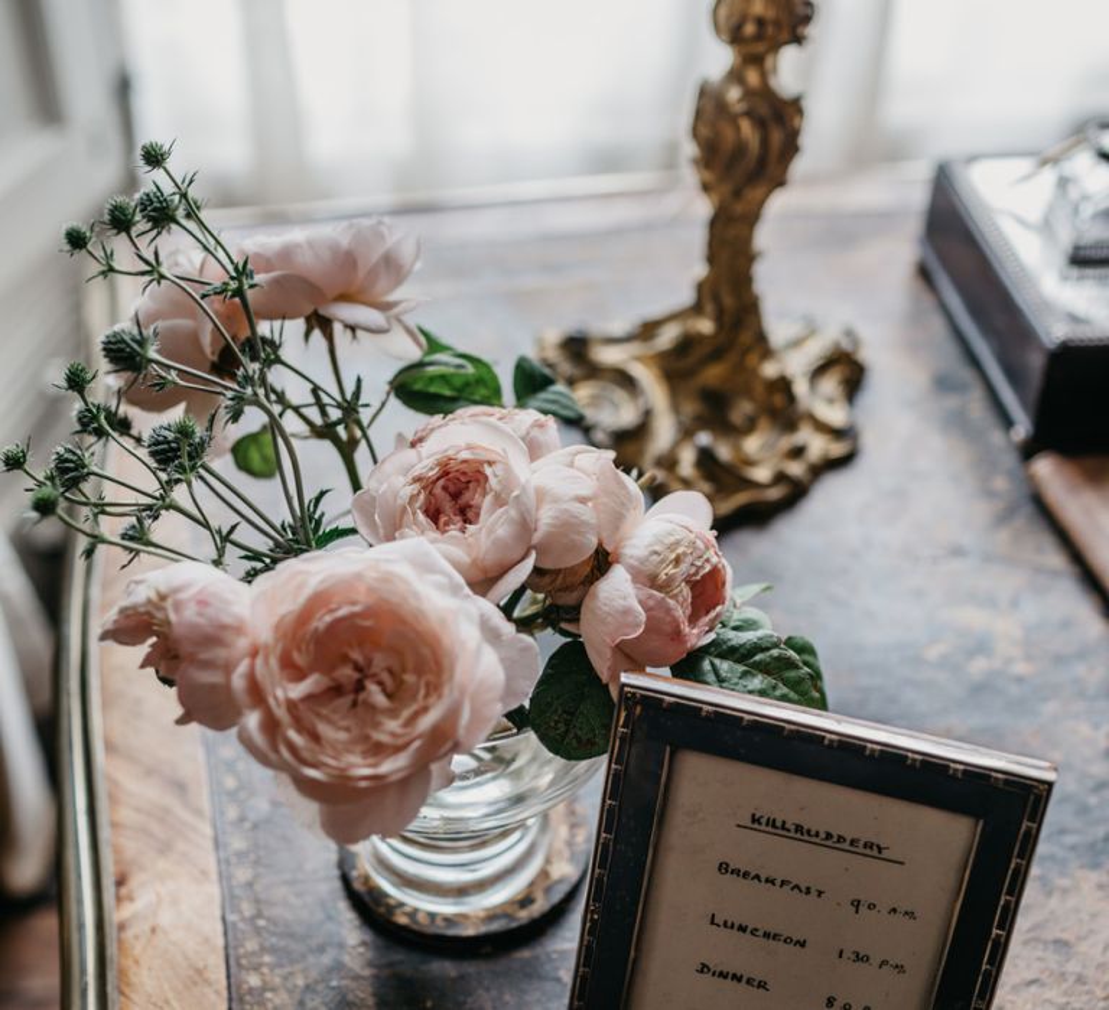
which of the gilded candlestick base at [714, 407] and the pale pink peony at [374, 678] does the camera see from farther away Answer: The gilded candlestick base
Width of the pale pink peony at [374, 678] greater than 2 in? True or false? Answer: True
longest dimension the gilded candlestick base at [714, 407]
Give it in inches. Answer: 5.9 in
How far from the camera would you say the green leaf at [754, 664] is in inches? Answer: 25.4 in
The clear glass vase at [483, 846] — depth in inches? Answer: 29.8 in
The bouquet of pink flowers at [412, 536] — depth in inches? Answer: 23.8 in
